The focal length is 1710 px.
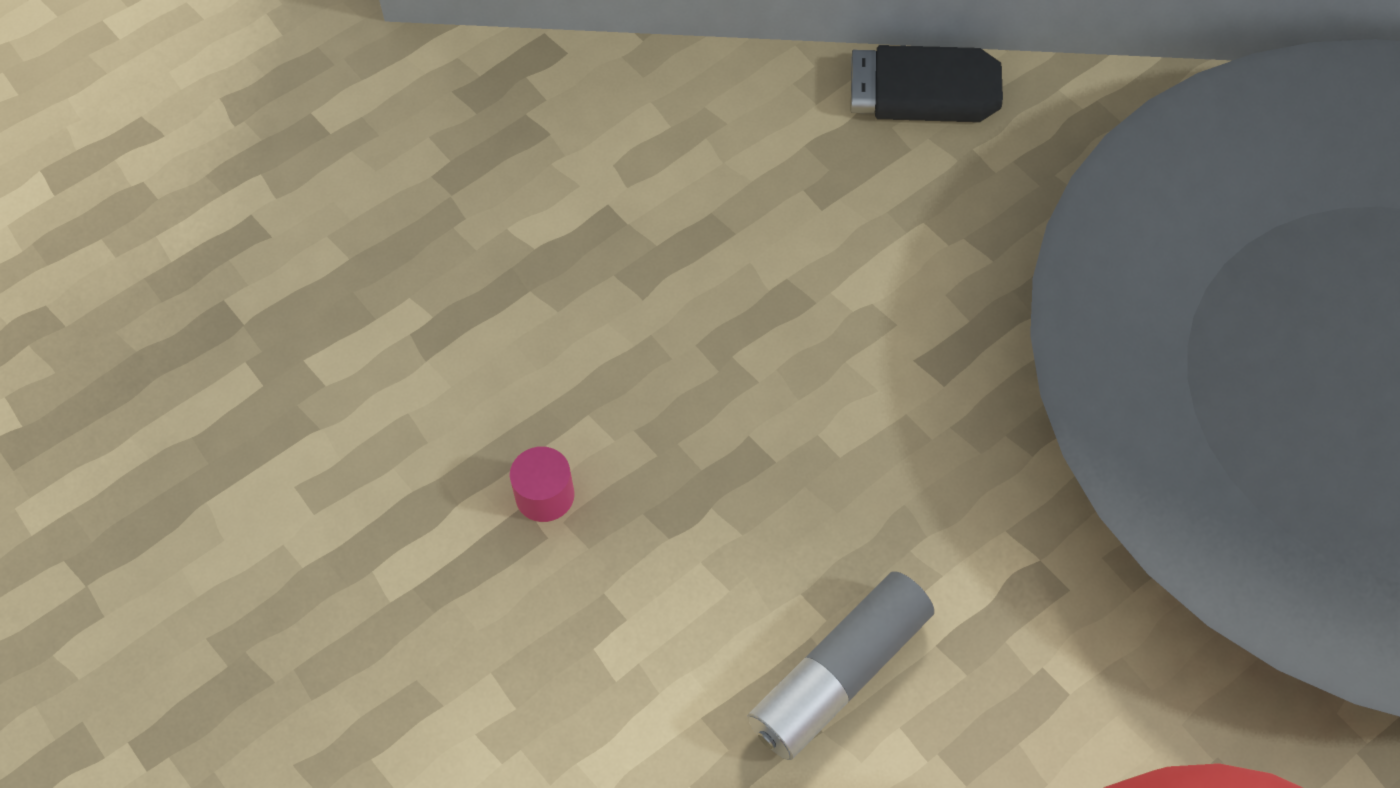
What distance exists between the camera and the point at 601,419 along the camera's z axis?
0.442 metres

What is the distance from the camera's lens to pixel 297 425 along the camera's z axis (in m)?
0.443

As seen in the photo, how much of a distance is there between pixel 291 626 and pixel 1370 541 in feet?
0.863

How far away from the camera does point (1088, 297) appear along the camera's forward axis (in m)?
0.438

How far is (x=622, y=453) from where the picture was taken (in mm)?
437

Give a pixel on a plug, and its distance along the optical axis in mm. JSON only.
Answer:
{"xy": [926, 83], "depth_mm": 486}

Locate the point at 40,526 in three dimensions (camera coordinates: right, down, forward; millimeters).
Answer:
(-166, 33, 430)

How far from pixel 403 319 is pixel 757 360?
0.315ft

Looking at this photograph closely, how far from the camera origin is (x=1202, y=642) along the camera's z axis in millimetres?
407

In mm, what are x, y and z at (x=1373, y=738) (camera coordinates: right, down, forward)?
(155, 80, 394)

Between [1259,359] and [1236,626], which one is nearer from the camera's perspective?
[1236,626]

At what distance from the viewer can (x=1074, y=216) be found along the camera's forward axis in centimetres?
44.4

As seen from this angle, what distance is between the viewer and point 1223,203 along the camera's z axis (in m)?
0.462

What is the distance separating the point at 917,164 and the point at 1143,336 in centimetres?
8.4

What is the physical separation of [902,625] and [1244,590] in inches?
3.14

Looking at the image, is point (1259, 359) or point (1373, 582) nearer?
point (1373, 582)

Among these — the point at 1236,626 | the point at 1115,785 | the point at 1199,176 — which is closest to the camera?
the point at 1115,785

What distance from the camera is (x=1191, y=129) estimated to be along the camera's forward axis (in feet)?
1.518
